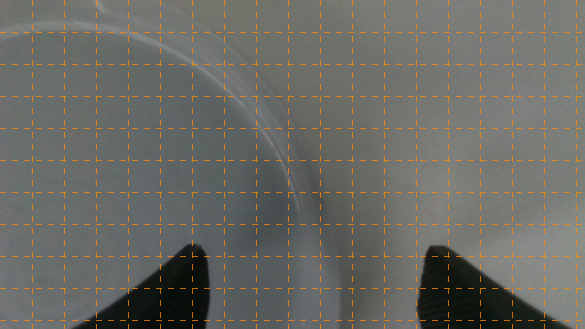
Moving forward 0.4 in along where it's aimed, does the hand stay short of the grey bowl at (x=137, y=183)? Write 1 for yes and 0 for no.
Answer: 1
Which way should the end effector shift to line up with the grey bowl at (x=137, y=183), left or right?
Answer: left
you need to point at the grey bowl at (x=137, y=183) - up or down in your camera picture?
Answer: up
